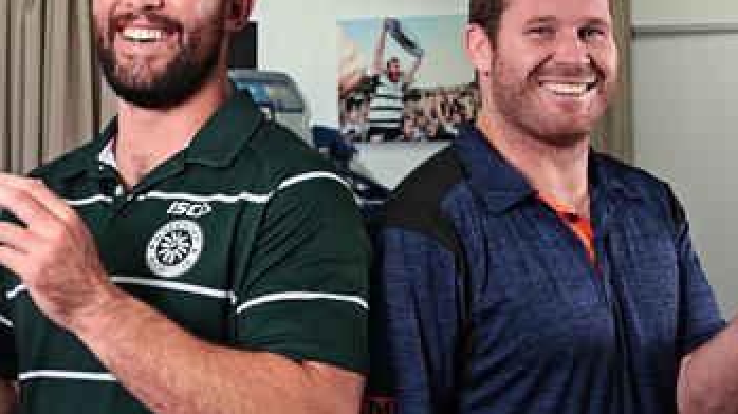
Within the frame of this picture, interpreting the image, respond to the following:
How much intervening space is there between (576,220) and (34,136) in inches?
120

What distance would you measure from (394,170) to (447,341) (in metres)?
5.06

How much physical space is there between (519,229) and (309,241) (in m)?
0.34

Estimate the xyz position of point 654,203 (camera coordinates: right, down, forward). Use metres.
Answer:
(0.38, 0.00, 1.80)

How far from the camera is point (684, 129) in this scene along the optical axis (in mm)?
6216

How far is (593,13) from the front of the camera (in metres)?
1.67

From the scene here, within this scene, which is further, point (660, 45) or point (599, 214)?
point (660, 45)

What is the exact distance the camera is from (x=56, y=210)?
1230 millimetres

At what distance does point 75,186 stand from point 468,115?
4863mm

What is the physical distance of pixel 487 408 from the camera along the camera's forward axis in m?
1.59

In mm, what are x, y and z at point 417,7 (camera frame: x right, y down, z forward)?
(230, -944, 6457)

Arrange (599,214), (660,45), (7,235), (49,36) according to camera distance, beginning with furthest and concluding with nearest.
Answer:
(660,45) > (49,36) > (599,214) > (7,235)

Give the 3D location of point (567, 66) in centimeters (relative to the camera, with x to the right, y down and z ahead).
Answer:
(24, -17, 164)

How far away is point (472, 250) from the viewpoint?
1604 mm

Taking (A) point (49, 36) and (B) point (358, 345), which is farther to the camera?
(A) point (49, 36)

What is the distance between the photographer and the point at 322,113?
6710 millimetres

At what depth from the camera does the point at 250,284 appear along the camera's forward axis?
1.40m

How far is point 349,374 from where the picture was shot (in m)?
1.33

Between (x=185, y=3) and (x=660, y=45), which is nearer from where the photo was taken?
(x=185, y=3)

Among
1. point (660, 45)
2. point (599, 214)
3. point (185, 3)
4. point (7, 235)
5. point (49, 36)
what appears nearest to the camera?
point (7, 235)

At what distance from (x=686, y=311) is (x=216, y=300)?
696mm

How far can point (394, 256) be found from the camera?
5.17ft

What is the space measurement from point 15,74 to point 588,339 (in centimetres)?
325
